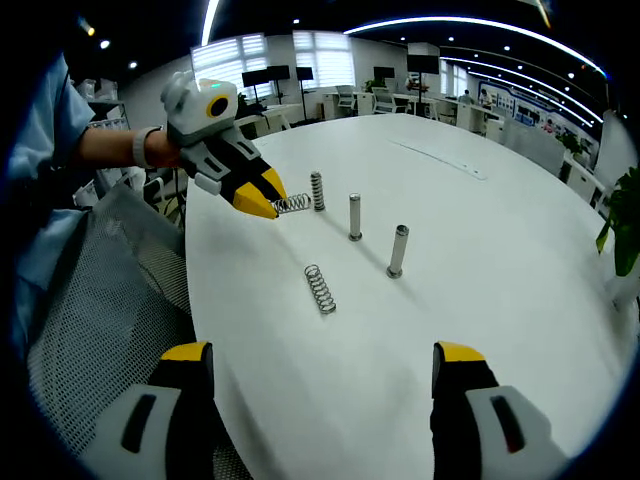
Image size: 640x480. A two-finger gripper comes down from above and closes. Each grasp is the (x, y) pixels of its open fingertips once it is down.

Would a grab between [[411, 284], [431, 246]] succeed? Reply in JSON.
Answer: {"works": false, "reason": "misses"}

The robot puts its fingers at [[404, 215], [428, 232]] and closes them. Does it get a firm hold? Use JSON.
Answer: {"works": false, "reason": "misses"}

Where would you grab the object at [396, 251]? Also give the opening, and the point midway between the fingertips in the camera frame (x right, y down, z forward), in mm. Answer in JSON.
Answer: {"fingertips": [[374, 239], [422, 269]], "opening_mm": 61, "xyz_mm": [71, 6, 198]}

